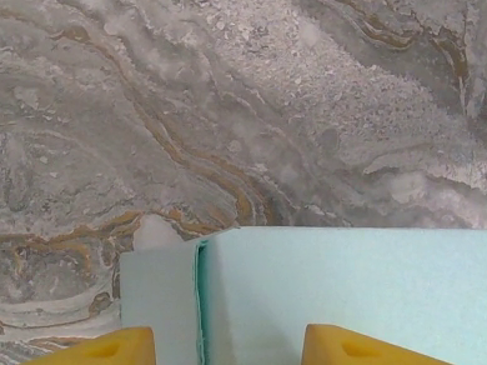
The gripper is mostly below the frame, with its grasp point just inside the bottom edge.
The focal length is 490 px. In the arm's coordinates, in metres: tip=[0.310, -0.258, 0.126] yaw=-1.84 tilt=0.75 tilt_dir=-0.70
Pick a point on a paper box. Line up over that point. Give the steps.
Paper box: pixel (415, 308)
Going straight down, the gripper lands at: (226, 354)
Error right in the image ≈ 0.047 m
Error up in the image ≈ 0.008 m
Image right, in the arm's axes = (cos(yaw), sin(yaw)) = (cos(-1.84), sin(-1.84)) = (-0.266, -0.964)
Image up, in the arm's axes = (-sin(yaw), cos(yaw)) = (0.964, -0.266)
Move = error right * image right + error up * image up = 0.047 * (-0.266, -0.964) + 0.008 * (0.964, -0.266) = (-0.005, -0.047) m
New position = tip + move = (0.310, -0.258) + (-0.005, -0.047) = (0.305, -0.305) m
Length of the move = sqrt((-0.005)^2 + (-0.047)^2) = 0.047 m
Already lined up (within 0.02 m)? 0.047 >= 0.02, so no
